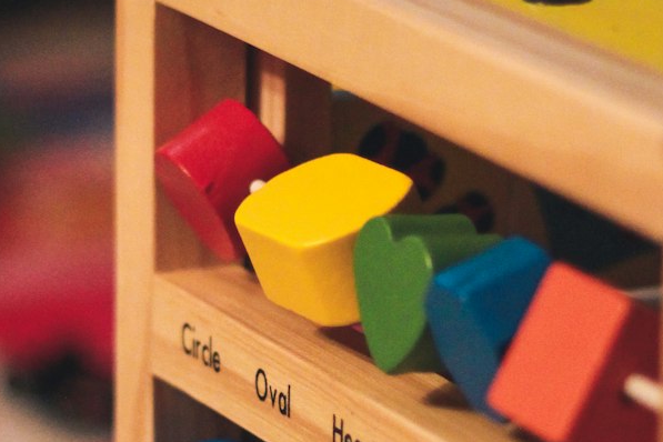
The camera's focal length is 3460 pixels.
[request] Could you work out the distance between the yellow wooden shape block seen at [317, 231] and the blue wooden shape block seen at [482, 310]?
[reply] roughly 5.6 centimeters
[request] Range to the yellow wooden shape block seen at [317, 231]?
[reply] roughly 67.7 centimeters
[request] Guess how far the red wooden shape block seen at [583, 371] is from the lens.
[reply] roughly 60.7 centimeters
[request] How much distance separates the camera from the green heart wooden shape seen at [408, 282]?
[reply] roughly 65.6 centimeters
[request] Need depth of the blue wooden shape block seen at [482, 310] from the camera.
[reply] roughly 63.2 centimeters
[request] Of the spot at [188, 77] and the spot at [504, 59], which has the smaller depth?
[reply] the spot at [504, 59]
[request] Is the camera more than 130 centimeters away from the spot at [343, 191]?
[reply] no
